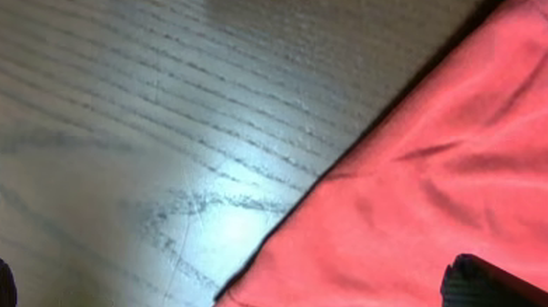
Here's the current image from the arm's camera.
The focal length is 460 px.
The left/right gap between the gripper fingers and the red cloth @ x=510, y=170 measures 0.113 meters right.
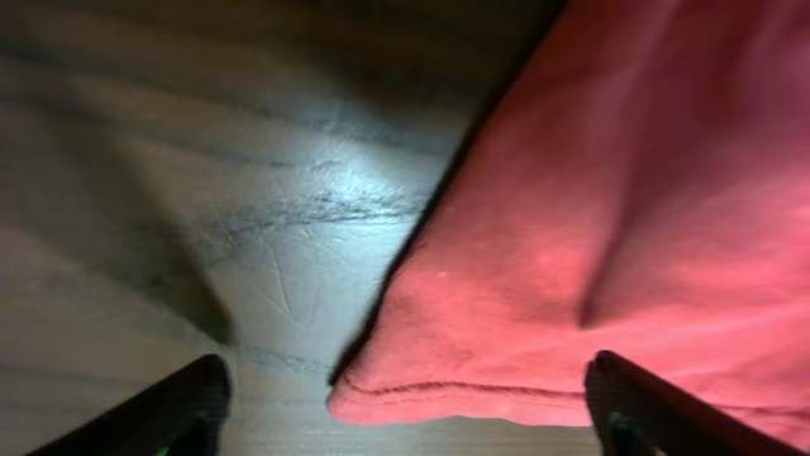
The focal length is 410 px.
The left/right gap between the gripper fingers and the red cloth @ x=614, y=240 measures 0.045 meters right.
